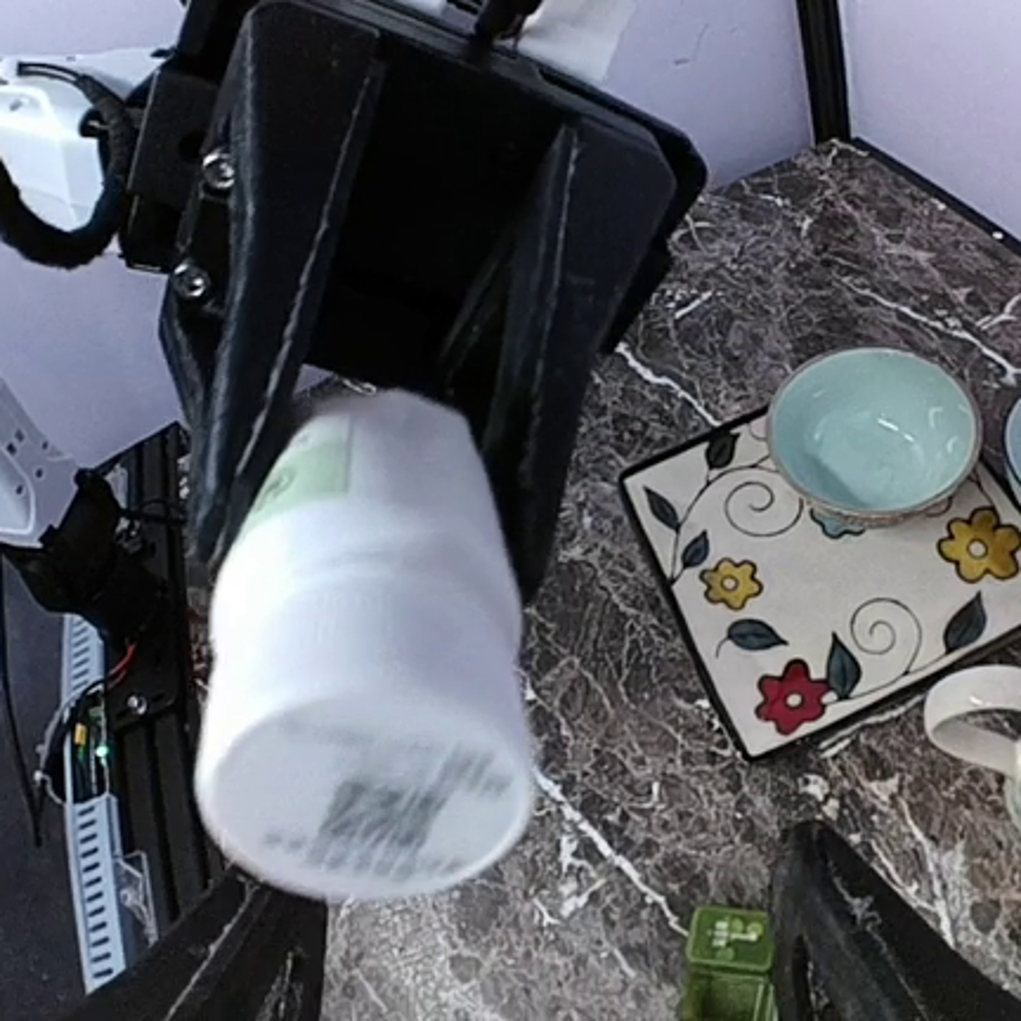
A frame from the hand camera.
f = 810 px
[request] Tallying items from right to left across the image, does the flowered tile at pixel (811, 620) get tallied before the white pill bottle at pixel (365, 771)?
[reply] Yes.
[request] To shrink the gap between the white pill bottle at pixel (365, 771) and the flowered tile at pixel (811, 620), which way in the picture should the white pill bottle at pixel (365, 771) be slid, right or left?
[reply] Right.
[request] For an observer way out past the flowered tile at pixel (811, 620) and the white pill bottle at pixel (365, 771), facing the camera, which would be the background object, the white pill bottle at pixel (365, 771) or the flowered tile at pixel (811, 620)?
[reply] The white pill bottle.
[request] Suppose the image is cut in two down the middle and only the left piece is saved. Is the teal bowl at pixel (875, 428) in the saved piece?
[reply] No.
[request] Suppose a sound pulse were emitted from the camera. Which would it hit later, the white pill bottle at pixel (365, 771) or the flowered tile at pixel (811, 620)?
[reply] The flowered tile.
